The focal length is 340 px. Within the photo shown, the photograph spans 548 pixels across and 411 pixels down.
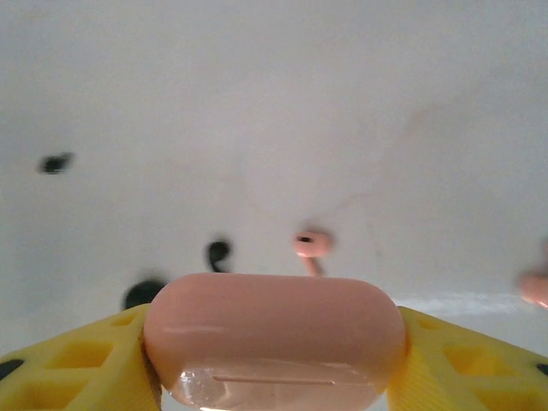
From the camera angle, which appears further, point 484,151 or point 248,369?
point 484,151

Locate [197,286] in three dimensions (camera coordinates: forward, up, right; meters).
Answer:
(0.070, -0.017, -0.015)

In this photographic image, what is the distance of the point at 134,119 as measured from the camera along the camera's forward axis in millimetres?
244

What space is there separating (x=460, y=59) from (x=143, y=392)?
17.8 cm

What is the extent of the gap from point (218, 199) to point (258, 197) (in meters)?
0.030

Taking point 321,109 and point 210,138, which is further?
point 210,138

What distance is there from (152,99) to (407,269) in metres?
0.198

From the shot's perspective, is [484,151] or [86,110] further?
[86,110]

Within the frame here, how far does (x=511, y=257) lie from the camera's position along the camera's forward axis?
0.533 ft

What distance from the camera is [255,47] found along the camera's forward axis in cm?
19.5

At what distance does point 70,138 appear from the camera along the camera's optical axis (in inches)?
10.87

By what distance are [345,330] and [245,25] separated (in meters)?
0.185

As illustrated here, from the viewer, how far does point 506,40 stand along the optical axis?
146 mm

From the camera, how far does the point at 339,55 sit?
0.177m

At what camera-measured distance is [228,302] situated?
6.7 cm

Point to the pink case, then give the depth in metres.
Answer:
(274, 321), 0.065 metres

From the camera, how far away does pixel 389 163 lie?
177mm

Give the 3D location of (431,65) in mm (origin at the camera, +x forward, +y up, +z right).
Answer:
(160, 67, 77)
